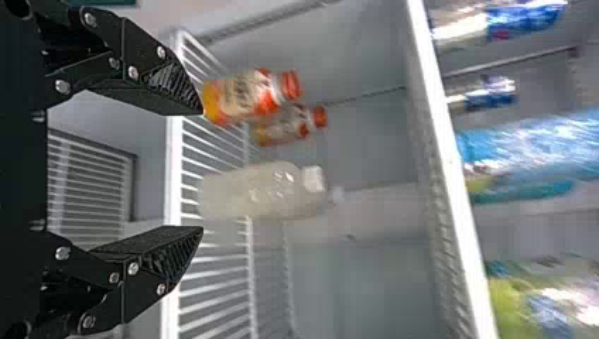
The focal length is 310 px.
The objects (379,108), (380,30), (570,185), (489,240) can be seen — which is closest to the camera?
(570,185)

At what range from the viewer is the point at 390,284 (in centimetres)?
56.2

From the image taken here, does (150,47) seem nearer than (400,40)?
Yes

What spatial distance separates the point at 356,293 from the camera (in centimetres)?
57.8

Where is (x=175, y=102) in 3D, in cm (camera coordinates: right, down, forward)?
(-6.6, -3.4, 15.7)

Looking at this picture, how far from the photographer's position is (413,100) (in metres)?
0.51

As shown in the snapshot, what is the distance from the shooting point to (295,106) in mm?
524

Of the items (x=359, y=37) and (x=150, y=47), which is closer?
(x=150, y=47)

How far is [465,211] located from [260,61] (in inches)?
15.06

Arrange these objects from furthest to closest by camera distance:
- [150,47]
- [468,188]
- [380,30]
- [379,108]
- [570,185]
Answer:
[379,108] → [380,30] → [570,185] → [468,188] → [150,47]

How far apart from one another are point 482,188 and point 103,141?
2.675 ft

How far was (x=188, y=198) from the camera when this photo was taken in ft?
1.26

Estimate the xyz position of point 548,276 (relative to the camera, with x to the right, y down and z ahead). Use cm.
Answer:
(22.1, 9.8, 27.5)

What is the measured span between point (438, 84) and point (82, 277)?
0.28 metres

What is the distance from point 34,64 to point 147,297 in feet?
0.30

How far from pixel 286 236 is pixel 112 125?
45.3cm

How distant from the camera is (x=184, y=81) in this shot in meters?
0.16

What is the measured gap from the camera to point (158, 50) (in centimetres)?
14.3

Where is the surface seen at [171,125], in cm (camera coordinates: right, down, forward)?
(-15.8, -5.2, 36.5)

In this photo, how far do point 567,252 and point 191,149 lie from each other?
0.61m

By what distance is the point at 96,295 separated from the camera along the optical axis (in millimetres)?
106

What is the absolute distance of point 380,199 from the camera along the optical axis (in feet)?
1.96
